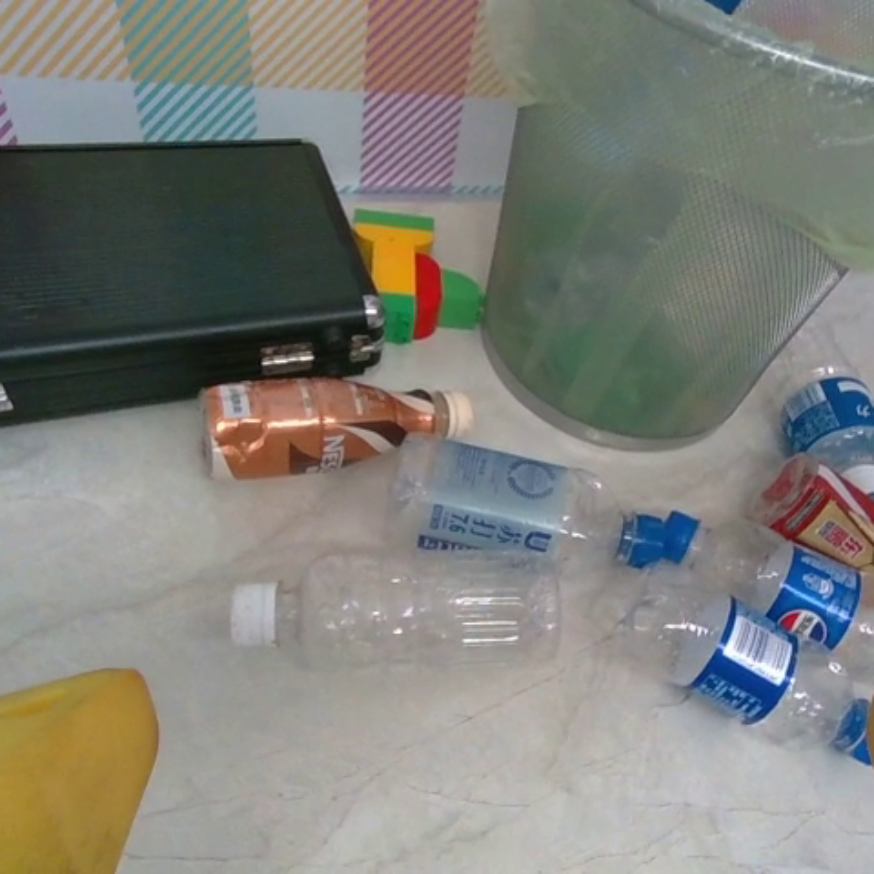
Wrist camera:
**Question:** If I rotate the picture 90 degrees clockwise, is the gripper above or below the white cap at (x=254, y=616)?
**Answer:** below

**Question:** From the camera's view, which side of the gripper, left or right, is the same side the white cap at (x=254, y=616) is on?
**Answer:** left

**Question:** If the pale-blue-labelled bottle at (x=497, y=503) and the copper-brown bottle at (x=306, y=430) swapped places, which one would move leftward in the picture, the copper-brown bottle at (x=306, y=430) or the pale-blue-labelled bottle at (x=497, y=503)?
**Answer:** the pale-blue-labelled bottle

